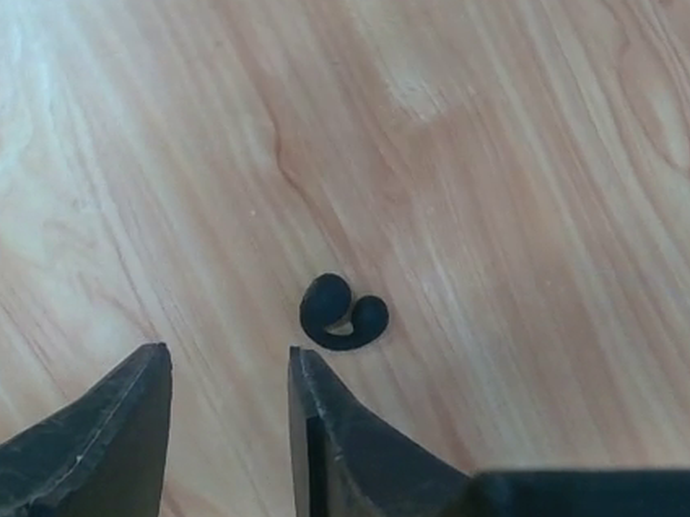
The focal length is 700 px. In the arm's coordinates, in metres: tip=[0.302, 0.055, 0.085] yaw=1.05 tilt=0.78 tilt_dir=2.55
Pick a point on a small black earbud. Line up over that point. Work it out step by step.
Small black earbud: pixel (331, 308)
Going straight down, the gripper lands at: (223, 316)
Gap right in the picture: about 0.033 m
Gap up in the picture: about 0.003 m
Picture right, in the arm's axes = (cos(yaw), sin(yaw)) = (cos(1.05), sin(1.05)) = (0.498, 0.867)
Picture up, in the arm's axes = (-sin(yaw), cos(yaw)) = (-0.867, 0.498)
Move = gap right * picture right + gap up * picture up = 0.033 * (0.498, 0.867) + 0.003 * (-0.867, 0.498) = (0.014, 0.030) m
New position = tip + move = (0.302, 0.055) + (0.014, 0.030) = (0.316, 0.085) m
Distance to move = sqrt(0.014^2 + 0.030^2) = 0.033 m
Lined up before moving (within 0.02 m)? 0.033 >= 0.02, so no
